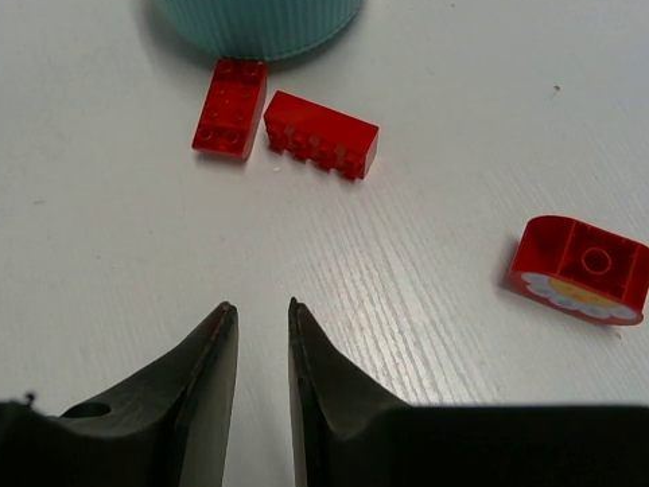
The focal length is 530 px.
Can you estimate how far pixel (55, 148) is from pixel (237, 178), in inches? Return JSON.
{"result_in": 4.9}
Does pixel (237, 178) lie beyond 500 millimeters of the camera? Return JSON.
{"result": false}
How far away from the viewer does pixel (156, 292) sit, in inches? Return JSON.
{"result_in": 11.8}
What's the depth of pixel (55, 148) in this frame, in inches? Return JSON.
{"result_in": 13.1}
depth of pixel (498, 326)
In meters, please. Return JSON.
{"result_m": 0.289}
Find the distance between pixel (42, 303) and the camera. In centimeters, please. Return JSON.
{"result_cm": 29.8}
